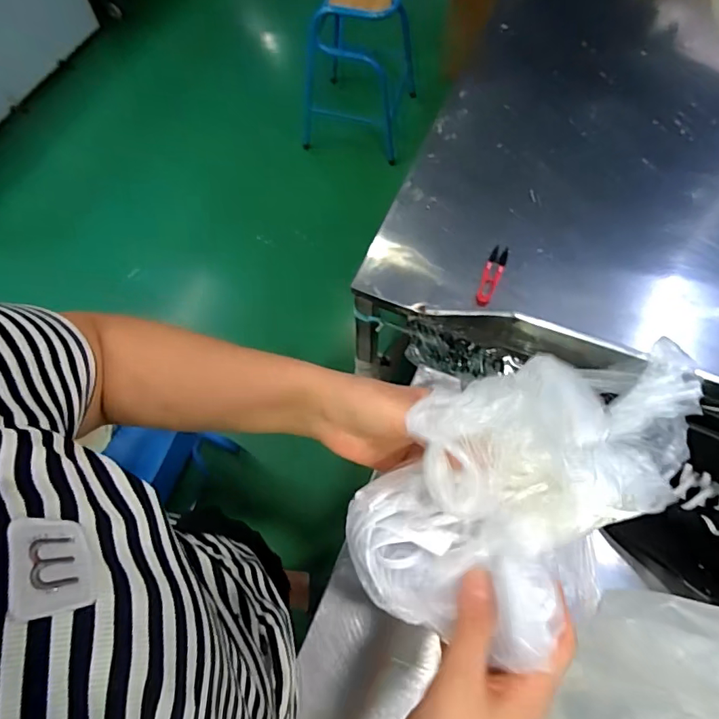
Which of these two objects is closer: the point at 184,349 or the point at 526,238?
the point at 184,349

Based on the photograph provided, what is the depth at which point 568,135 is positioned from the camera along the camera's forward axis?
31.38 inches

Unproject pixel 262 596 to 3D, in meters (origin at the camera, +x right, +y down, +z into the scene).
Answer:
(-0.092, 0.223, 0.464)

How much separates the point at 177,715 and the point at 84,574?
7.5 centimetres

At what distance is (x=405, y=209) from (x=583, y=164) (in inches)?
12.12

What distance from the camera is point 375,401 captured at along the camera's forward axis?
31.0cm

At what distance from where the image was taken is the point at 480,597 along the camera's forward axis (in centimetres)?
27.8

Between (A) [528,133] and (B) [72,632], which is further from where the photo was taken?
(A) [528,133]

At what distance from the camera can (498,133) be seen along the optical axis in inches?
31.26

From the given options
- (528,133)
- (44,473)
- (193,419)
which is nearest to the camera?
(44,473)

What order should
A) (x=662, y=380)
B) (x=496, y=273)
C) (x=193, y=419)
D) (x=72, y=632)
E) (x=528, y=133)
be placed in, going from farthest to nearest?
(x=528, y=133) → (x=496, y=273) → (x=662, y=380) → (x=193, y=419) → (x=72, y=632)

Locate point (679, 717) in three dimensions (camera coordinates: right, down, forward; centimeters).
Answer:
(16.9, 19.0, 26.1)

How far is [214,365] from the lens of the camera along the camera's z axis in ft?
1.182

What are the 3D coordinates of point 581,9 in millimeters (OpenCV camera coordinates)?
(544, -858, 1207)

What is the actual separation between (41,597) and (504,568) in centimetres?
22.1

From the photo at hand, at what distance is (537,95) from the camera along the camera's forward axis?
826 millimetres

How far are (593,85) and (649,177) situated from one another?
20.2cm

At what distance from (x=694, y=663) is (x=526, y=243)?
54.9 cm

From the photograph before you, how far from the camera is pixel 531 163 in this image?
777mm

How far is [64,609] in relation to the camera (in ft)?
0.633

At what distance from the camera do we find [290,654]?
0.449 meters

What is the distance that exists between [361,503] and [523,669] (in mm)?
125

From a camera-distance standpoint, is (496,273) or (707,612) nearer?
(707,612)
